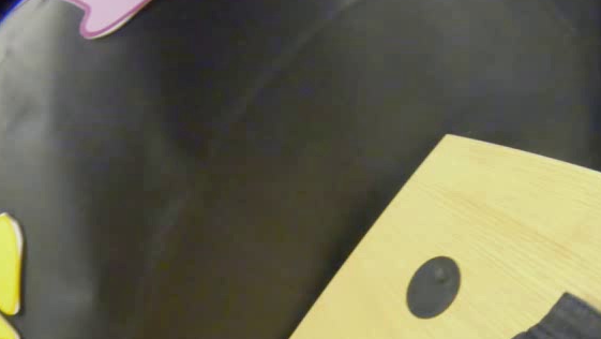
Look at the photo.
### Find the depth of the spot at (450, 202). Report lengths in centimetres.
Close to 29.7 centimetres.

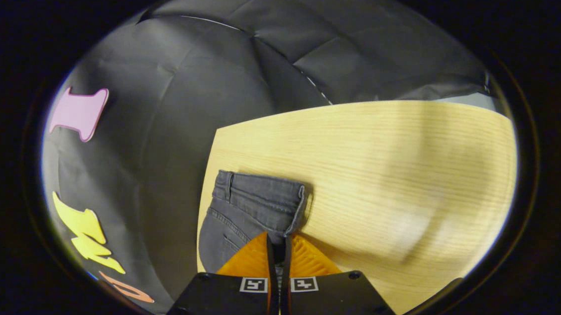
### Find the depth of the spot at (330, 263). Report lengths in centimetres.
Close to 7.8 centimetres.

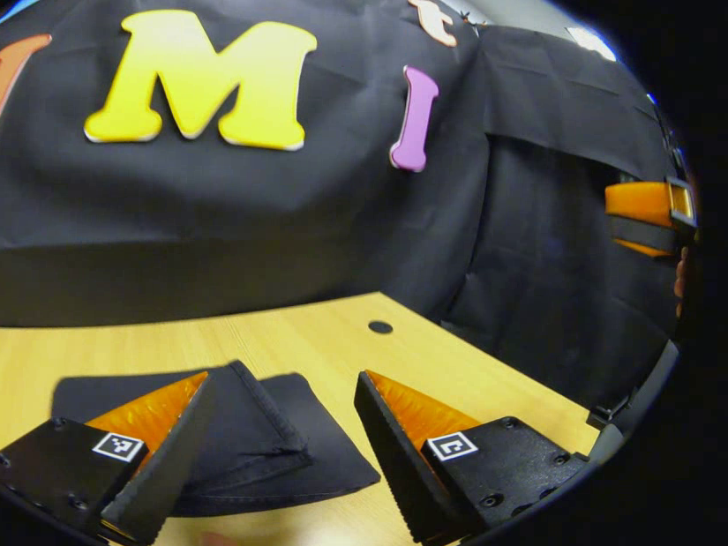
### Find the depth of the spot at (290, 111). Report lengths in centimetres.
Close to 38.8 centimetres.

